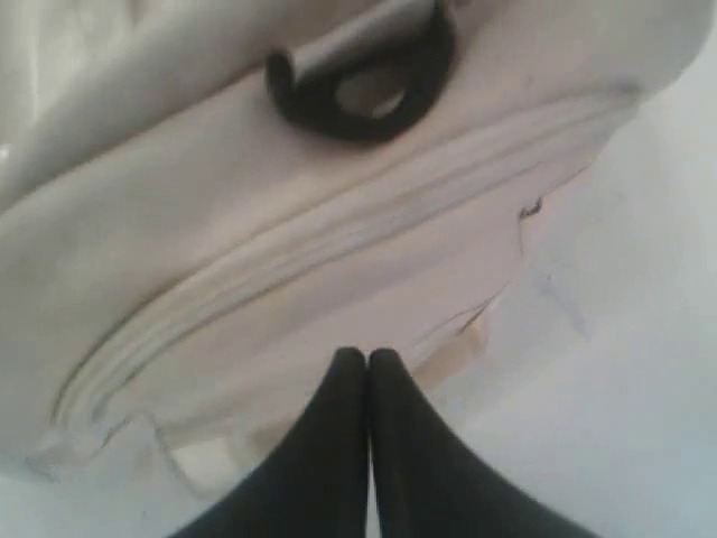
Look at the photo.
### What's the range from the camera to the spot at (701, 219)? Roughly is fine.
~0.38 metres

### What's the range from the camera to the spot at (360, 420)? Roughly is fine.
~0.09 metres

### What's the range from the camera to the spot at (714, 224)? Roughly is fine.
~0.38 metres

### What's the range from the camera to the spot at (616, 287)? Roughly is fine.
~0.37 metres

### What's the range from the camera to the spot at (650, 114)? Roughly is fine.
~0.37 metres

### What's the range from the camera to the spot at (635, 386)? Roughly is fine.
~0.37 metres

